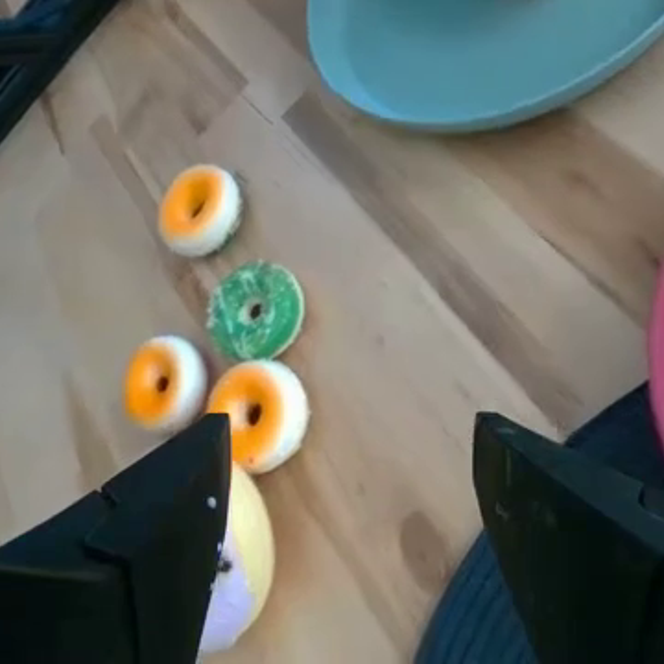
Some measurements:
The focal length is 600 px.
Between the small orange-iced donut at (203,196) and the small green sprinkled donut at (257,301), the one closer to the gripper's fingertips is the small green sprinkled donut.
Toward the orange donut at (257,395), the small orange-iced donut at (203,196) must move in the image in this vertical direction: down.
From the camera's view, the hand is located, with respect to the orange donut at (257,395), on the right.
